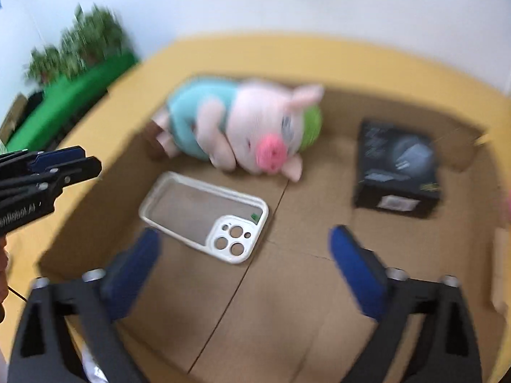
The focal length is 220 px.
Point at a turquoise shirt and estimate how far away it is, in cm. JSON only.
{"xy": [186, 99], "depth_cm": 24.0}
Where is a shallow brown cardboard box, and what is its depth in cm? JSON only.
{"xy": [278, 317], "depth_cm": 16.3}
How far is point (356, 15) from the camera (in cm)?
46.7
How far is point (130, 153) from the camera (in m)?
0.247
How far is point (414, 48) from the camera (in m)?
0.439
